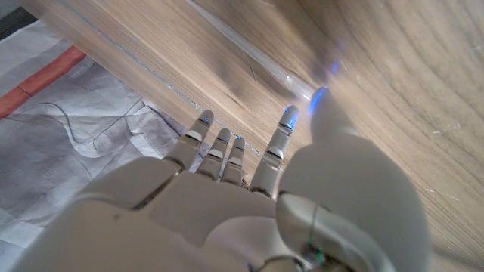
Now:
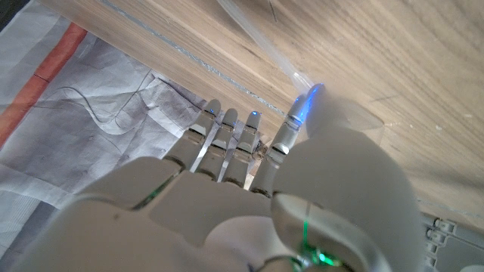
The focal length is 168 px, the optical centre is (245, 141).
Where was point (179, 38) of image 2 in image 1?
[170, 77]
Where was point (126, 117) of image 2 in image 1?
[106, 140]
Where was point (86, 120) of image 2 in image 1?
[61, 139]
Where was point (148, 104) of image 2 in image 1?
[132, 130]
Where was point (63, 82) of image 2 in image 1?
[47, 98]
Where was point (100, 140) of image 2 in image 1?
[71, 161]
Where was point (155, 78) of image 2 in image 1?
[145, 105]
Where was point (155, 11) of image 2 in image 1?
[149, 52]
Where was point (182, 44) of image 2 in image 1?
[172, 82]
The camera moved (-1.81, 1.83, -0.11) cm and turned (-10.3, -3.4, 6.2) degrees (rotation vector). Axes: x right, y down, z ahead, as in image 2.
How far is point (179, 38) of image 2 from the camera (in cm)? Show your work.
Same point in image 1: (170, 77)
Lens distortion: small, but non-square pixels can throw off triangulation
Depth by eye: about 28.6 cm
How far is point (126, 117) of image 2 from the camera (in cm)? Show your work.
Same point in image 1: (106, 140)
Lens distortion: small
Corrected for the turn = (106, 140) rotated by (10.3, 3.4, -6.2) degrees = (120, 124)
Parallax in y = 124 - 117 = 7 px, too small to triangulate
Depth by eye: about 51.8 cm
